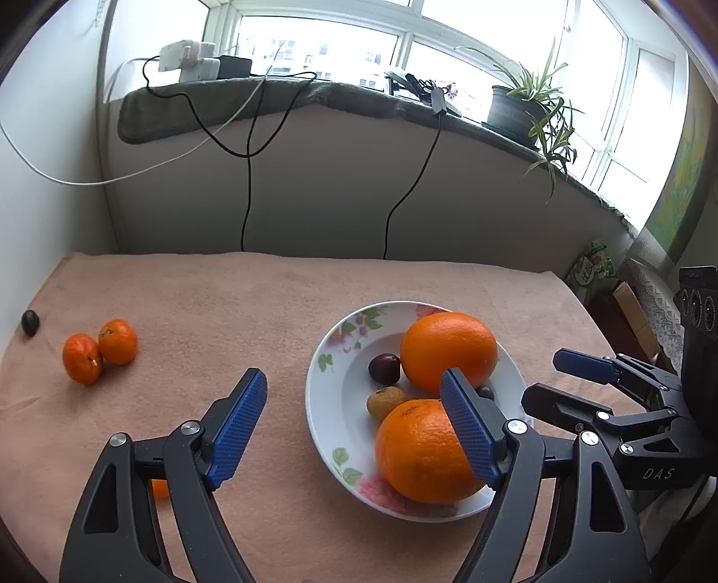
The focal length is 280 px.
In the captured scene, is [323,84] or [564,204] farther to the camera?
[564,204]

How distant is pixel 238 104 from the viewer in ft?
0.907

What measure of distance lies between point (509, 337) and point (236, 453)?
300 millimetres

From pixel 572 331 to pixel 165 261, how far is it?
1.811 ft

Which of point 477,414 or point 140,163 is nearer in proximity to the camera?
point 477,414

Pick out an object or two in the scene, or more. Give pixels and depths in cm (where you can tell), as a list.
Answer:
- dark red fruit [384,369]: 20.0 cm
- potted plant [524,108]
- small dark fruit [29,323]
- small orange fruit [159,489]: 10.3 cm
- floral white plate [341,422]: 16.5 cm

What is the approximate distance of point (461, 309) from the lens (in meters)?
0.300

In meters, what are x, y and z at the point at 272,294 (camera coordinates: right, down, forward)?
(-0.078, -0.004, 0.256)

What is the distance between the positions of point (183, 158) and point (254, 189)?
0.122 metres

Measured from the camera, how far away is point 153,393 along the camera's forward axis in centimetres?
15.8

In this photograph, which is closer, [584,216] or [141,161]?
[141,161]

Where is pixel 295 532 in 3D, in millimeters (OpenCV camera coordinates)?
(-35, 139, 117)

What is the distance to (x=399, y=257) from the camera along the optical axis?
0.504 meters

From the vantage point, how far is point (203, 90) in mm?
250

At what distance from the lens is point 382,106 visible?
32.0 cm

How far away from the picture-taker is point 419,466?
0.361 ft

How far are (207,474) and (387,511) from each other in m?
0.106

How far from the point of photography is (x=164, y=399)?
158mm
